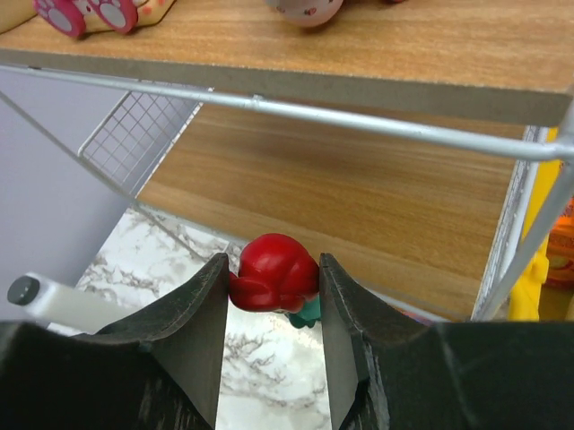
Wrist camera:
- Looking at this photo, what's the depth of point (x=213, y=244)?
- 0.591 m
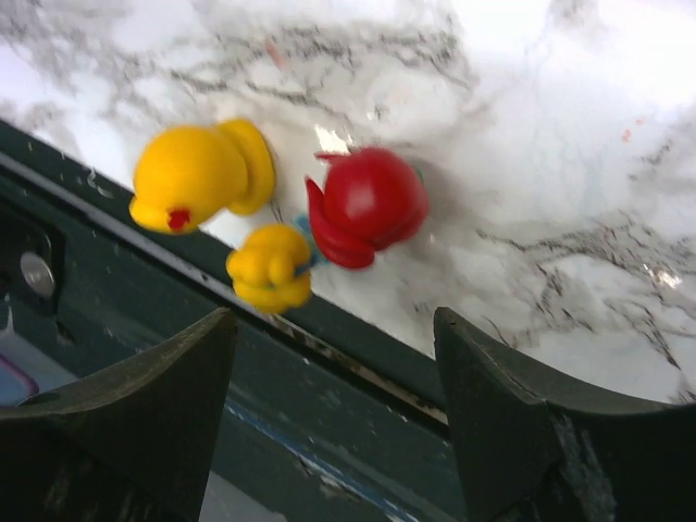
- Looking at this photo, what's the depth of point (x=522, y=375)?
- 0.086 m
